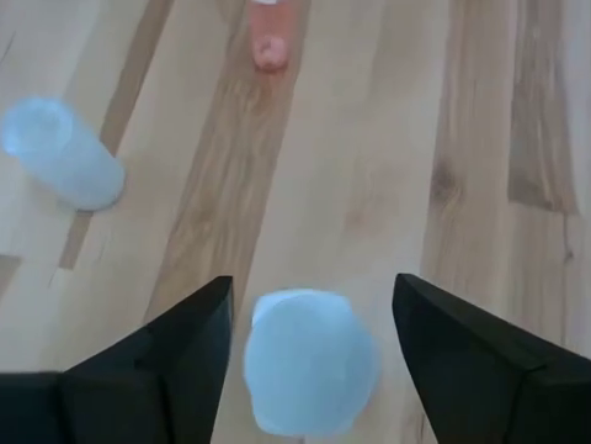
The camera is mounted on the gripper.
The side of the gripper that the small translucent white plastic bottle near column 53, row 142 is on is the left.
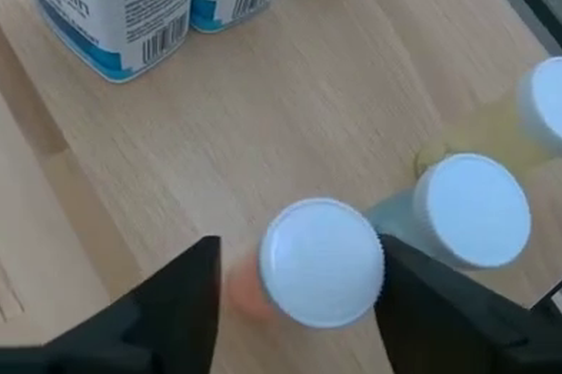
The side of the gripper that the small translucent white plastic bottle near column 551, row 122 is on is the right.
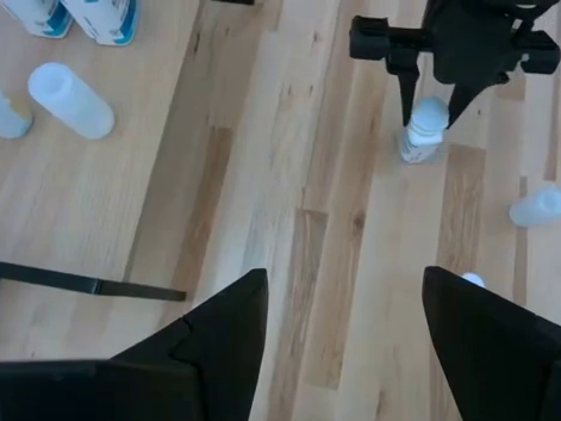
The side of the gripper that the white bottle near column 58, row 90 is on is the left.
